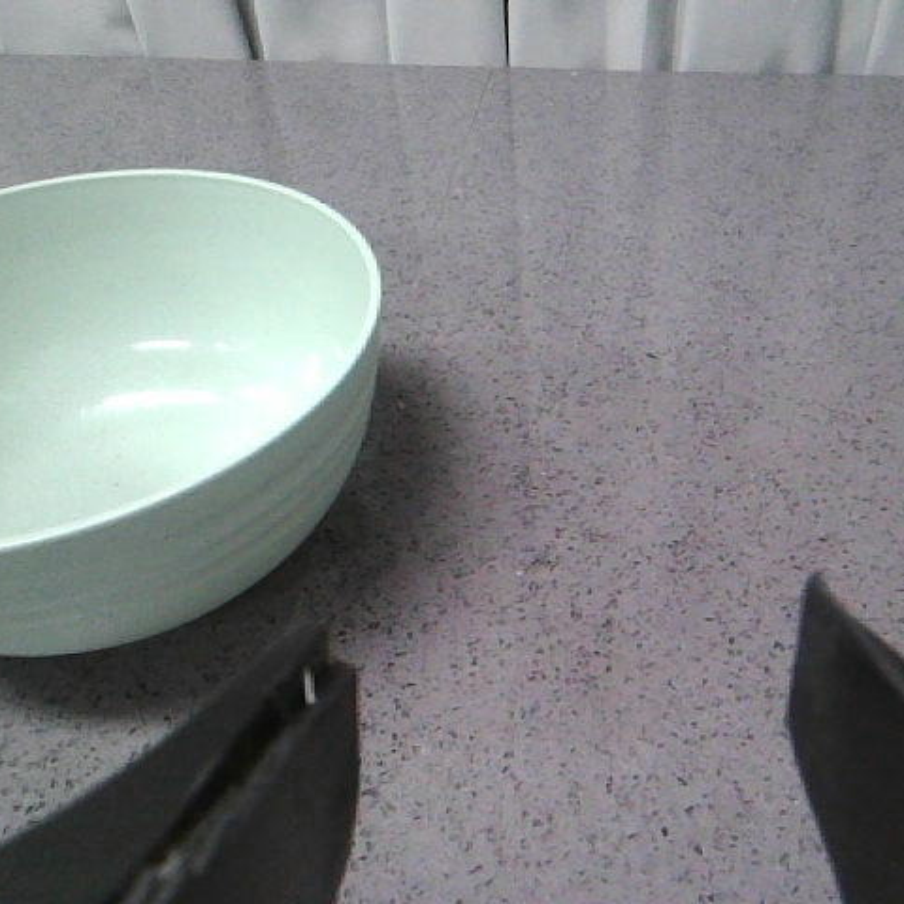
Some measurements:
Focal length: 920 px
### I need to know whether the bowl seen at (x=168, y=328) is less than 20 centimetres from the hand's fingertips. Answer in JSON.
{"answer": false}

